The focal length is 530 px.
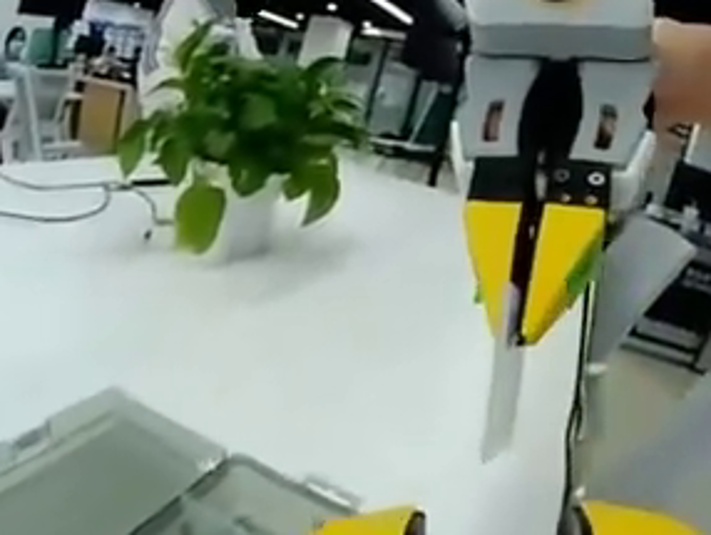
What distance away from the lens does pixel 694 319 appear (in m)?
2.547

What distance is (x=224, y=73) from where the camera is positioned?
0.678m

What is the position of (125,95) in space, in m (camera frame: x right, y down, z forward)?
(-2.201, -1.529, 4.339)

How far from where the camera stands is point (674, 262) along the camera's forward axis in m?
0.987

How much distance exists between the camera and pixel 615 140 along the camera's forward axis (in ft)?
0.559

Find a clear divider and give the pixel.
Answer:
(500,401)

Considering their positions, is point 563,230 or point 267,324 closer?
point 563,230

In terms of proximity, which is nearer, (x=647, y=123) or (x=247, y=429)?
(x=647, y=123)

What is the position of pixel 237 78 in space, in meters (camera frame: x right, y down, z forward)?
(-0.171, -0.252, 0.672)

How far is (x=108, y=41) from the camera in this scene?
183.52 inches

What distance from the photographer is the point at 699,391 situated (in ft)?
0.954

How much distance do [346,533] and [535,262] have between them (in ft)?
0.337

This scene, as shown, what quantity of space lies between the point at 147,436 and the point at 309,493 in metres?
0.120

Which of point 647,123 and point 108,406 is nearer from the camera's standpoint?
point 647,123

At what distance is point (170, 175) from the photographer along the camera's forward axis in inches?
26.48

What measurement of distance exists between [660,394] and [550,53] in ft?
8.281

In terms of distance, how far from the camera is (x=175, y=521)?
9.53 inches

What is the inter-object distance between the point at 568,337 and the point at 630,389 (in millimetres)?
1841
